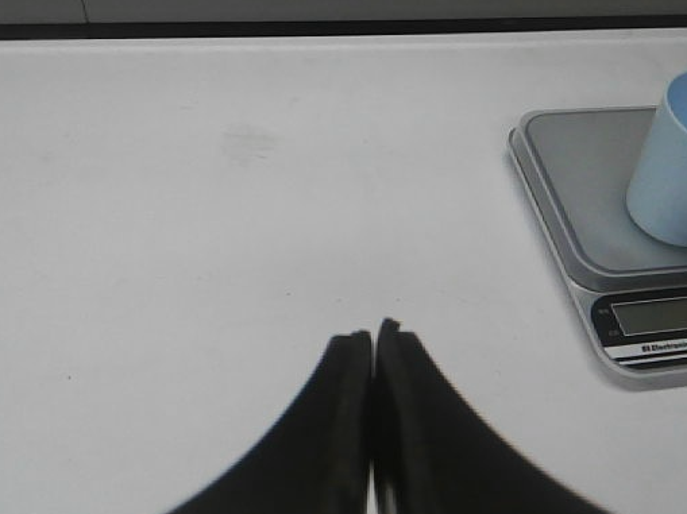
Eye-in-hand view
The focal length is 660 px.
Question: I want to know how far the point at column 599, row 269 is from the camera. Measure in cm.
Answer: About 38.0 centimeters from the camera.

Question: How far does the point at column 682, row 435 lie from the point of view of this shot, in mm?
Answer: The camera is 357 millimeters from the point at column 682, row 435.

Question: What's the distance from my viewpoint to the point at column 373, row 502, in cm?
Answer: 30.2 centimeters from the camera.

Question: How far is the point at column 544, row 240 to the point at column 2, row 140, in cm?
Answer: Close to 37.8 centimeters.

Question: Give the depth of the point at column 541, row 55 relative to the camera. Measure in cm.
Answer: That's 57.1 centimeters.

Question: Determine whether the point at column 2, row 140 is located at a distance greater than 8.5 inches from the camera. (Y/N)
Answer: Y

